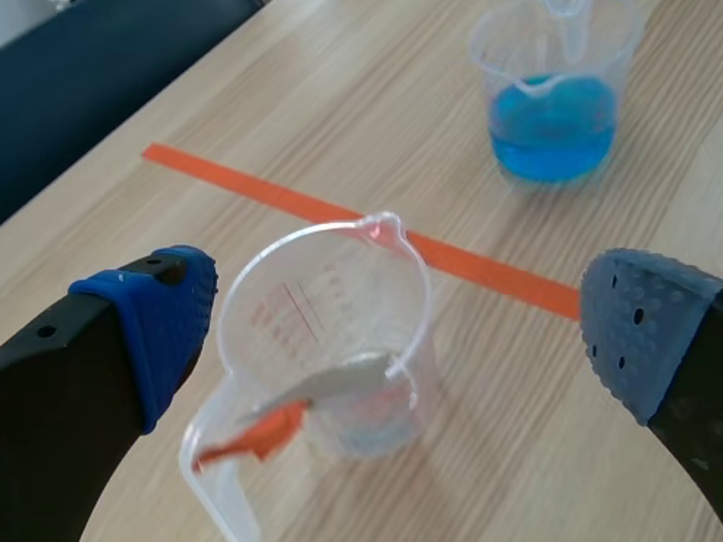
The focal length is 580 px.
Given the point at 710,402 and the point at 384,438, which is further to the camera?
the point at 384,438

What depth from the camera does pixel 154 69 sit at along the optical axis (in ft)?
2.04

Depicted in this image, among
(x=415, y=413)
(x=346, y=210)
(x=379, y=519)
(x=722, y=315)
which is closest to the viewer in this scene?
(x=722, y=315)

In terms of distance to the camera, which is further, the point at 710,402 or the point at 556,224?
the point at 556,224

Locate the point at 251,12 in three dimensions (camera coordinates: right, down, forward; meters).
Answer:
(-0.126, -0.296, 0.658)

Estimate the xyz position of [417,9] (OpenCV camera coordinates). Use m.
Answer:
(0.054, -0.255, 0.564)

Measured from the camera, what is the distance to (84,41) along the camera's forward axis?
23.38 inches

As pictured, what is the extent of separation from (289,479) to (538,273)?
0.18 m

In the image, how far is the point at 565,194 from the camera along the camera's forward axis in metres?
0.36

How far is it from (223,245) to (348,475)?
0.649 ft

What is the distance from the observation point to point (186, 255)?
11.4 centimetres

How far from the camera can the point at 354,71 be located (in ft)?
1.70

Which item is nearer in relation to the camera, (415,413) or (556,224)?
(415,413)

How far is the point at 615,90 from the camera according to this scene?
32.9 centimetres

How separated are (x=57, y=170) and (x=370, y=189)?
14.18 inches

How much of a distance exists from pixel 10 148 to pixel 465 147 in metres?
0.44

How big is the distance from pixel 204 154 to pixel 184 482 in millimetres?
288

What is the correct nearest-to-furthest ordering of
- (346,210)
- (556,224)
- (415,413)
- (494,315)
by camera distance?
(415,413)
(494,315)
(556,224)
(346,210)

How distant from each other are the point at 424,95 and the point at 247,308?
280 mm

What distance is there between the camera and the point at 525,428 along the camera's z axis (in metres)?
0.28

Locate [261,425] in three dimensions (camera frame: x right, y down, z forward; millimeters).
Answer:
(-38, 60, 220)

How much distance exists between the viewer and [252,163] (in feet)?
1.52

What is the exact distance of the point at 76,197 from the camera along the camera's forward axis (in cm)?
49.5
